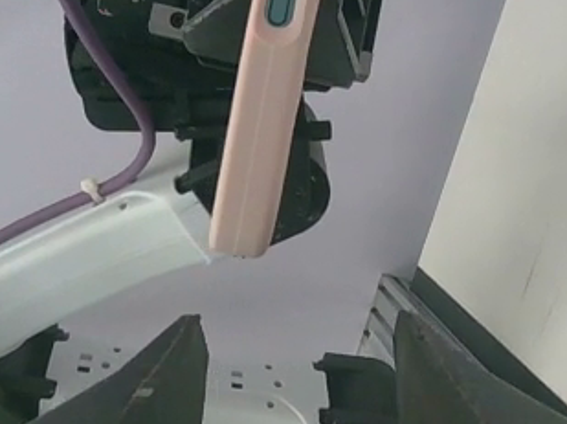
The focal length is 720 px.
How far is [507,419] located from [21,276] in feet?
1.162

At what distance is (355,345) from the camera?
893 millimetres

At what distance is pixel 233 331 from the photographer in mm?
853

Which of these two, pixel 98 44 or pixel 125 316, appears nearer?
pixel 98 44

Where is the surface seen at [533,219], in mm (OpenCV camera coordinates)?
(204, 6, 578)

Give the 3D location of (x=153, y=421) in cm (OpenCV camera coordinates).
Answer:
(-1.8, 2.8, 9.6)

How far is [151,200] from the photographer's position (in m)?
0.375

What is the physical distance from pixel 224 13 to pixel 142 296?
64.3cm

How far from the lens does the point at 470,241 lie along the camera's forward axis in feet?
2.202

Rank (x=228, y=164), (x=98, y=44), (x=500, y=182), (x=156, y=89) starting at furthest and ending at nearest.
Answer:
(x=500, y=182)
(x=156, y=89)
(x=98, y=44)
(x=228, y=164)

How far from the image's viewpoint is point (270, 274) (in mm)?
843

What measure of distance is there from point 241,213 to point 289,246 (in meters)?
0.679

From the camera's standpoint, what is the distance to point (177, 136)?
1.213ft

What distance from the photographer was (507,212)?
62.0 centimetres

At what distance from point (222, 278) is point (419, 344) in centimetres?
72.0

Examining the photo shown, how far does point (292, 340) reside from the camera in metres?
0.872

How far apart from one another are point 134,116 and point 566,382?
1.130ft

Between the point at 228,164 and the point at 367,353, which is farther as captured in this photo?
the point at 367,353

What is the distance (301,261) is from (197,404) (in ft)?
2.331

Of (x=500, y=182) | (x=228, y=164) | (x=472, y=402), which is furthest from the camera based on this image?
(x=500, y=182)

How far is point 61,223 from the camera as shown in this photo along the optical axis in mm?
400

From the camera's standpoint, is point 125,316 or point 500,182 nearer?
point 500,182

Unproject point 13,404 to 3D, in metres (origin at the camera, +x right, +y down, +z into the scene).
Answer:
(-0.165, 0.118, 0.436)
